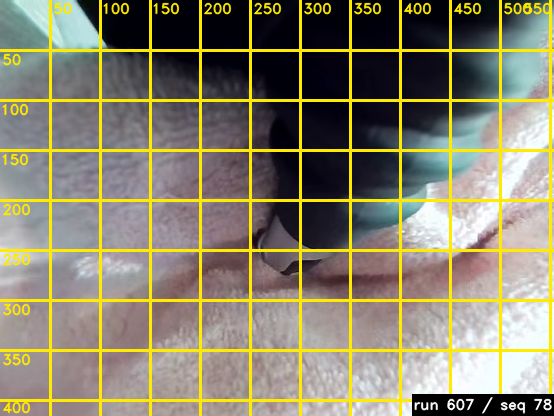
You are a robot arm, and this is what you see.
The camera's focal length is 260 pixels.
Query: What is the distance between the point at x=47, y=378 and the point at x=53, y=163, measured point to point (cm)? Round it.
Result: 8 centimeters
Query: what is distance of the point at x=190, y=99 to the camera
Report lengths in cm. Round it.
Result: 8 centimeters
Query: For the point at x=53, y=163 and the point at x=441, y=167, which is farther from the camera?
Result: the point at x=53, y=163
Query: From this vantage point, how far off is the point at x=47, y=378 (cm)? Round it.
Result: 10 centimeters
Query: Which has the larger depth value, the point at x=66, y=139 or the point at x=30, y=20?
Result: the point at x=30, y=20
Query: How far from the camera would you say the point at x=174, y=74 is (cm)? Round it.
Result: 8 centimeters
